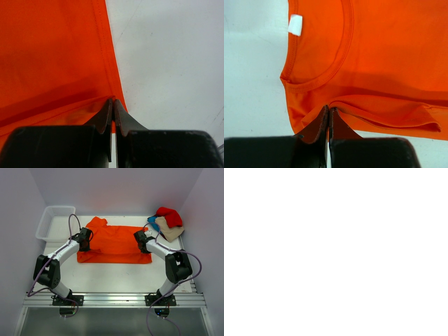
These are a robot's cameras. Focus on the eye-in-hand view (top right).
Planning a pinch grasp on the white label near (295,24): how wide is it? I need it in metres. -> 0.017 m
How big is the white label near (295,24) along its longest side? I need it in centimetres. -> 2.6 cm
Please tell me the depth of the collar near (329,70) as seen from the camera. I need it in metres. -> 0.198 m
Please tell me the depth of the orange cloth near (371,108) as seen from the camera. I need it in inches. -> 7.5 in
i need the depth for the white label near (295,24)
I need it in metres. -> 0.183 m
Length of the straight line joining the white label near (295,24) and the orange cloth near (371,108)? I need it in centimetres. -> 15.4 cm
